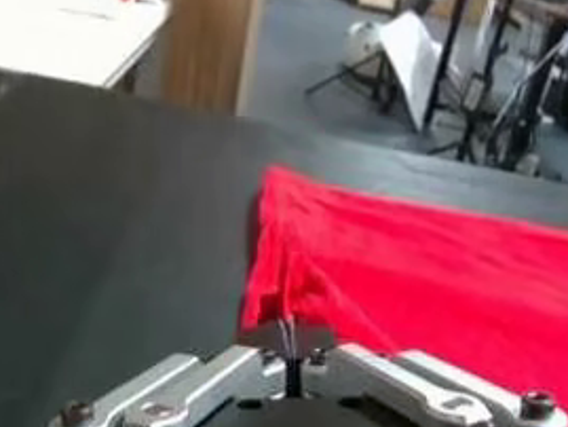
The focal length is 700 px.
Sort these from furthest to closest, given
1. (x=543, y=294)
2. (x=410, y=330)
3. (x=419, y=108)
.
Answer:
(x=419, y=108) > (x=543, y=294) > (x=410, y=330)

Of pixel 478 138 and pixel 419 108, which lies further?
pixel 419 108

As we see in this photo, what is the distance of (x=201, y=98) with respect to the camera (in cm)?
110.5

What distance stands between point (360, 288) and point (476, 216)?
0.14 metres

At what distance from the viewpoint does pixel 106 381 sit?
0.936ft

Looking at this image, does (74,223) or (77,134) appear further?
(77,134)

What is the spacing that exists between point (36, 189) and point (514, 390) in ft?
0.93

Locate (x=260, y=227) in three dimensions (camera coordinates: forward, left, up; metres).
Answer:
(0.427, 0.015, -0.008)

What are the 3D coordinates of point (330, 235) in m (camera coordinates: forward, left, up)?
(0.424, -0.028, -0.013)

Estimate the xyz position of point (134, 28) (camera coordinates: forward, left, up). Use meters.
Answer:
(0.841, 0.186, 0.229)

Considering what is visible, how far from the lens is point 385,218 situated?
453 millimetres

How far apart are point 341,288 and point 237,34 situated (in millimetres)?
702

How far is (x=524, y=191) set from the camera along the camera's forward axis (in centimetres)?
57.1

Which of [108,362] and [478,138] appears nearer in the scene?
[108,362]

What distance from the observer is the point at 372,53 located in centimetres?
373.1

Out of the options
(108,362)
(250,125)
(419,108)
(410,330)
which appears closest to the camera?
(108,362)

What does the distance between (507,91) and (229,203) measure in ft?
12.16

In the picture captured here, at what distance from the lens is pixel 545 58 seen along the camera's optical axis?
6.897ft

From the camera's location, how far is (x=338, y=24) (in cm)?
505.4

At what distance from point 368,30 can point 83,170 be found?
3.74 meters

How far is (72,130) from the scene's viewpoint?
1.635 feet

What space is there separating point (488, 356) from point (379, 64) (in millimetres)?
3213

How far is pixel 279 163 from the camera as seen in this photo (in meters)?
0.52
